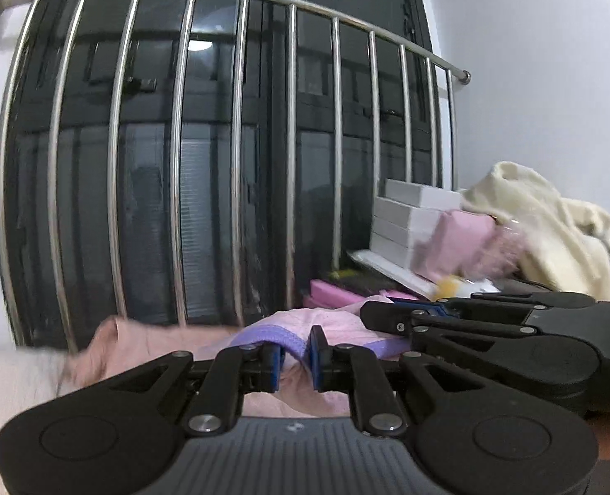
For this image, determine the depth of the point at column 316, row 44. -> It's 74.3 cm away.
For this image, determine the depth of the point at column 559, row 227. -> It's 56.5 cm away.
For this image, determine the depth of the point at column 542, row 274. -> It's 50.7 cm away.
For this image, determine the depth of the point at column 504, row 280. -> It's 51.0 cm away.
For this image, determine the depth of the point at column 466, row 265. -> It's 50.5 cm away.
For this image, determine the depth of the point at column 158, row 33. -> It's 55.5 cm away.
